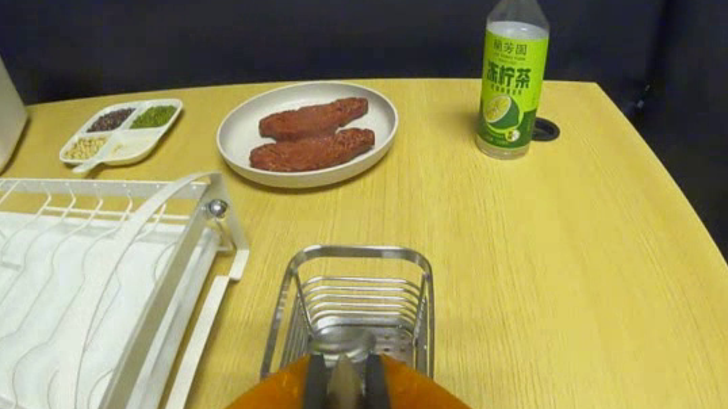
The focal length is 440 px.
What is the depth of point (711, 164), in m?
0.64
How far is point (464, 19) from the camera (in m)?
0.67
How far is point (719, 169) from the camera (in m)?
0.62
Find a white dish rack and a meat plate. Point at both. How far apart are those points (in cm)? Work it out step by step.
White dish rack: pixel (25, 290), depth ~ 31.0 cm
Meat plate: pixel (236, 137), depth ~ 49.4 cm
Difference in the image plane ~ 23.6 cm
Depth difference = 49.4 - 31.0 = 18.4 cm
Distance = sqrt(difference in the image plane**2 + depth difference**2) = sqrt(23.6**2 + 18.4**2) = 29.9 cm
